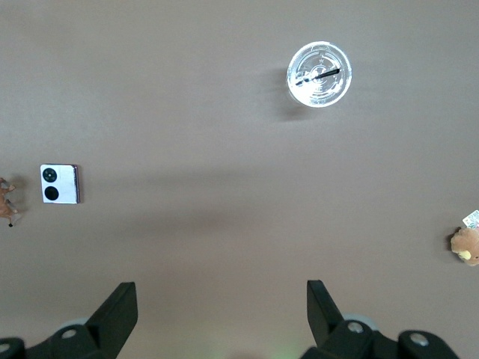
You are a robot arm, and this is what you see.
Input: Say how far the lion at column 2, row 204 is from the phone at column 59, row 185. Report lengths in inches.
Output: It's about 5.0 inches.
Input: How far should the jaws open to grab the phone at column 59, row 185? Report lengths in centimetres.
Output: 8.0 centimetres wide.
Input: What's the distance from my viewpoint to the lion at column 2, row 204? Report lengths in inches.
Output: 24.1 inches, roughly.
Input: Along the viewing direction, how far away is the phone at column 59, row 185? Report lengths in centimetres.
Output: Maybe 61.4 centimetres.
